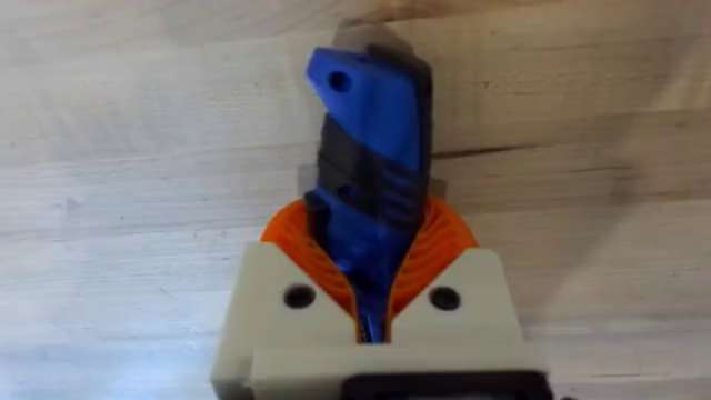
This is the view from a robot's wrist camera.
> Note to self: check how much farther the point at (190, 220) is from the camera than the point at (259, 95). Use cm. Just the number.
3.7
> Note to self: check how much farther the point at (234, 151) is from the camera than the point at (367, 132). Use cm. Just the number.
3.0
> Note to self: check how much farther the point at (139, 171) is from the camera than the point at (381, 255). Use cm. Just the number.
3.1
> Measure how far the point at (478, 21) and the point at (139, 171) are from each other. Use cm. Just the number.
17.8
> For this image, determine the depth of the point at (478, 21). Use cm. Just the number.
16.7
